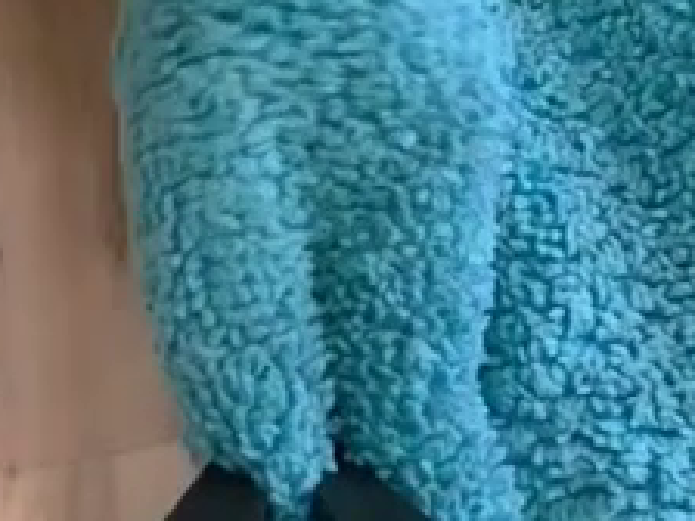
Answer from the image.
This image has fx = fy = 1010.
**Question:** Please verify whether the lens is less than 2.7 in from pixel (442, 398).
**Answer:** Nope.

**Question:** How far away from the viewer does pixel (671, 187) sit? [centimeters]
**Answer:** The camera is 13 cm from pixel (671, 187).

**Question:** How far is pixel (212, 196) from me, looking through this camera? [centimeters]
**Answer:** Around 10 cm.

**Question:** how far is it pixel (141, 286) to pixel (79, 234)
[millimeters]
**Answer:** Estimated: 10 mm.

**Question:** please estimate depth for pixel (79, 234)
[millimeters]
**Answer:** It's about 103 mm away.

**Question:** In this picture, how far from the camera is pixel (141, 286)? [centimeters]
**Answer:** Roughly 10 cm.

